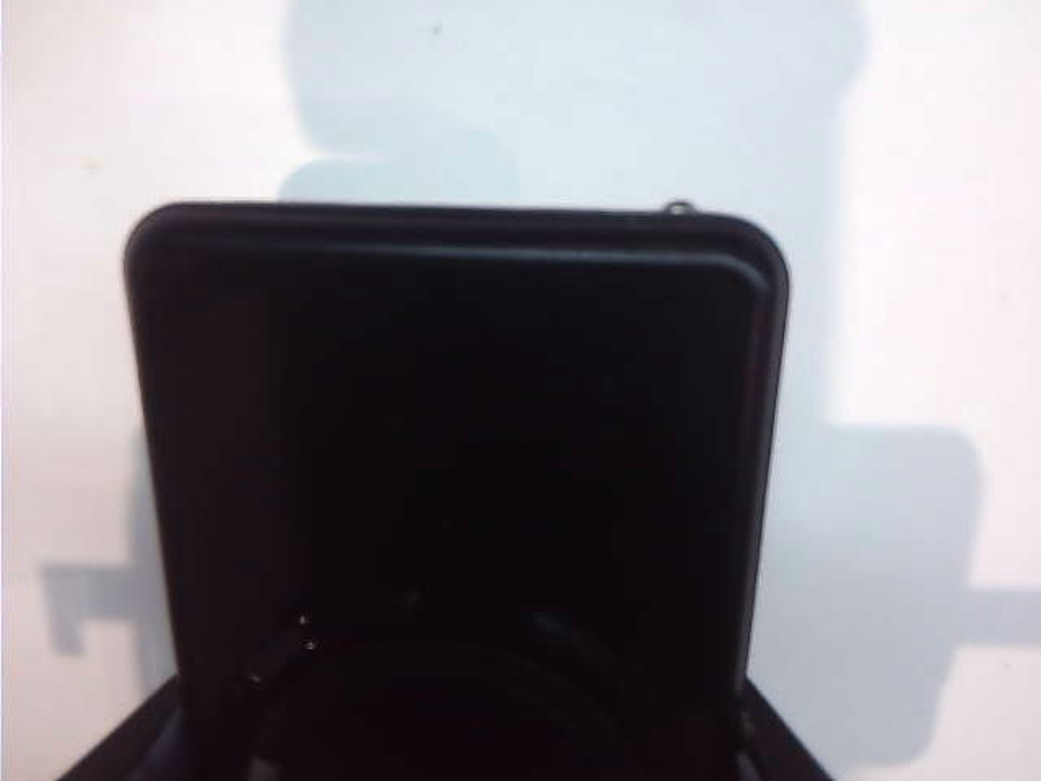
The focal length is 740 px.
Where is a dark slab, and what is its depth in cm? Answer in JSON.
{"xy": [457, 474], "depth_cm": 7.6}
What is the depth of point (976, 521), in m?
0.123
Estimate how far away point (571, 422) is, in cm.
7.4
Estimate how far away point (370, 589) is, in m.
0.080
